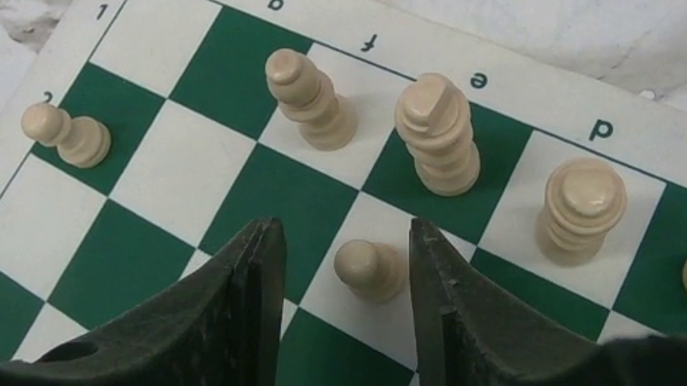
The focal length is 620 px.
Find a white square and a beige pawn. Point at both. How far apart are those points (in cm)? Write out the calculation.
White square: pixel (33, 230), depth ≈ 20.0 cm
Beige pawn: pixel (80, 136), depth ≈ 19.5 cm
Difference across the image ≈ 3.5 cm
Depth difference = 20.0 - 19.5 = 0.5 cm
Distance = √(difference across the image² + depth difference²) = √(3.5² + 0.5²) = 3.5 cm
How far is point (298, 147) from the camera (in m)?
0.189
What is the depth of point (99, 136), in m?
0.198
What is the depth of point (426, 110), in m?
0.125
